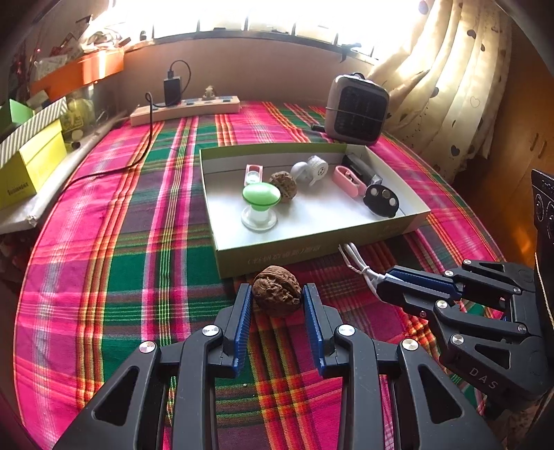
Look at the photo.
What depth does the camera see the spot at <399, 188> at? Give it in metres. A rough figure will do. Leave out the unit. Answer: 0.25
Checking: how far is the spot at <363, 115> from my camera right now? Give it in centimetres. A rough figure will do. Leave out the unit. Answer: 32
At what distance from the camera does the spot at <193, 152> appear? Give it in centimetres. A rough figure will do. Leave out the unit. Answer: 28
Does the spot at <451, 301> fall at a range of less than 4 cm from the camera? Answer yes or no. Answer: No
